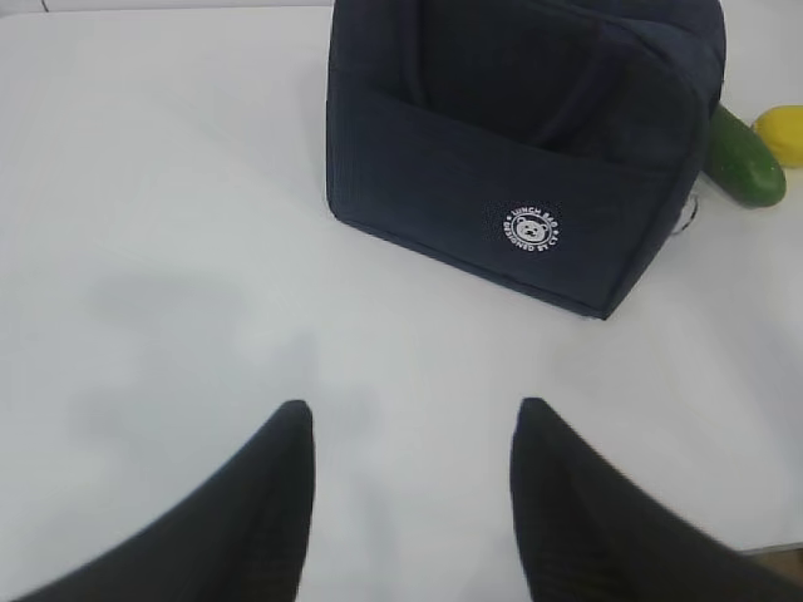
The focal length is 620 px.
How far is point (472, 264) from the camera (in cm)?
42.9
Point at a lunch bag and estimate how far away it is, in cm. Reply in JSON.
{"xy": [516, 137], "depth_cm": 34.4}
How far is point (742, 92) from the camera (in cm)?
58.5
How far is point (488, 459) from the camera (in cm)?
35.9
